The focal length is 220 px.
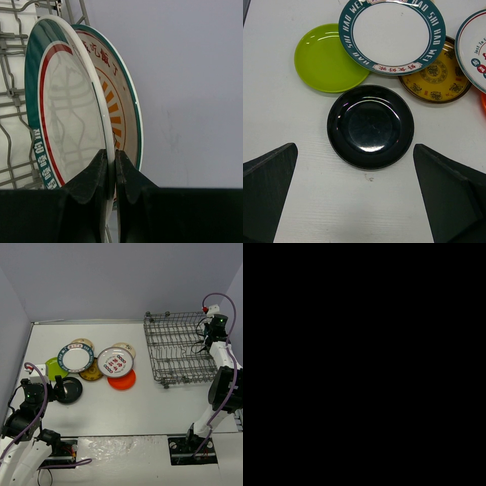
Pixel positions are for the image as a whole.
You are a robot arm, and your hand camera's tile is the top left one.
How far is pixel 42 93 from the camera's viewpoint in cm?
23.3

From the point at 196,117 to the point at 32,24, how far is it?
0.925 feet

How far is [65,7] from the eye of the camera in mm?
340

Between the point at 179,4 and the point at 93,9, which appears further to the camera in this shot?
the point at 93,9

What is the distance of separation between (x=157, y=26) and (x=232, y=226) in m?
0.257

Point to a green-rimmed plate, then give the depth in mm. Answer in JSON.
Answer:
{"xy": [69, 119], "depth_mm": 209}

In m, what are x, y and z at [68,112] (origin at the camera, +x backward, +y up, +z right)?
(-0.207, 0.009, -0.052)

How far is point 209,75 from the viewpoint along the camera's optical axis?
21.7cm

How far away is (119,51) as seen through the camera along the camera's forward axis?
0.304 metres

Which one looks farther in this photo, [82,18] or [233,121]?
[82,18]

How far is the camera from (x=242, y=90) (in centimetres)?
19.7

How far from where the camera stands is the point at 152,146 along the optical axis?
0.936 ft

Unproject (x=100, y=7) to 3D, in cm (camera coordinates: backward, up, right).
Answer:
(-32.0, 17.0, -3.2)

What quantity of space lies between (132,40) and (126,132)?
0.509 ft

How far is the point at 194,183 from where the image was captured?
0.247 meters

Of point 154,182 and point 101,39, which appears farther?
point 154,182

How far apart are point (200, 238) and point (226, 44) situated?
0.692 feet

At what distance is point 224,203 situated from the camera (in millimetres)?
33
